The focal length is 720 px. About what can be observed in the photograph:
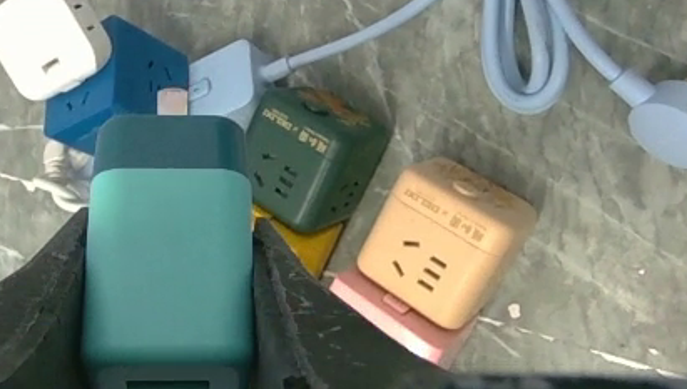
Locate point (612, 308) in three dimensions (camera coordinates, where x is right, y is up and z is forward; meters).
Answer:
(0.122, -0.052, 0.367)

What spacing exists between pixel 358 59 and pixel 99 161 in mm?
303

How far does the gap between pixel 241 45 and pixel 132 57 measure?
63 millimetres

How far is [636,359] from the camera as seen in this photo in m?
0.366

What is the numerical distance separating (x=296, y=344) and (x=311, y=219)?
28.3 cm

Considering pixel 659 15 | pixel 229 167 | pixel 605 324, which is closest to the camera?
pixel 229 167

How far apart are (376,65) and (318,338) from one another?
329 millimetres

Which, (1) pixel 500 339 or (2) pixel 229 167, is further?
(1) pixel 500 339

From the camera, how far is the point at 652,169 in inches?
13.92

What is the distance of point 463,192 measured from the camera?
1.105 ft

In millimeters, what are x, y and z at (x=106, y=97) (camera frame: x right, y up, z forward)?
(-124, 51, 363)

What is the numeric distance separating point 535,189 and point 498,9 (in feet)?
0.295

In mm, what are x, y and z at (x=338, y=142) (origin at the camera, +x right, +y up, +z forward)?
(-4, 25, 354)

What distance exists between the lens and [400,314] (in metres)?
0.344

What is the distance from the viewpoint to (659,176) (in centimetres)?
35.3

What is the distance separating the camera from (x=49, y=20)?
0.349 meters

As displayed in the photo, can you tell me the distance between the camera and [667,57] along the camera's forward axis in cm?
34.6

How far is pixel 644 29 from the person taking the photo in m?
0.349

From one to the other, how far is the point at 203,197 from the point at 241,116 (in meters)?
0.294

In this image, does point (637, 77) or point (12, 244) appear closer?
point (637, 77)

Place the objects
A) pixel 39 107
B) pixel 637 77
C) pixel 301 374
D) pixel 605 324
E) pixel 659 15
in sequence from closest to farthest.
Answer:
pixel 301 374 → pixel 637 77 → pixel 659 15 → pixel 605 324 → pixel 39 107

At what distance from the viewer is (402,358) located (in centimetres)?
8.0

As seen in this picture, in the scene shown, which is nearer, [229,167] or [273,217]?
[229,167]
